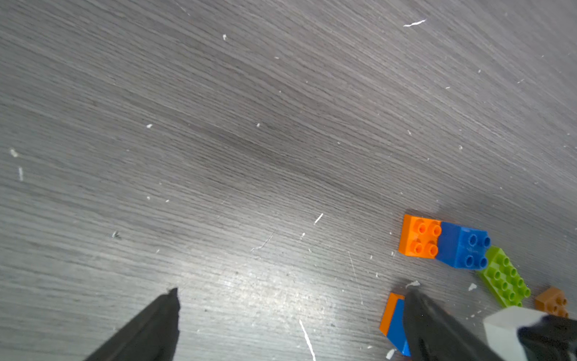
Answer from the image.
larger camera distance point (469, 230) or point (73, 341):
Point (469, 230)
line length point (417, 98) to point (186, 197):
8 in
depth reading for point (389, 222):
8 in
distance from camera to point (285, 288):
7 in
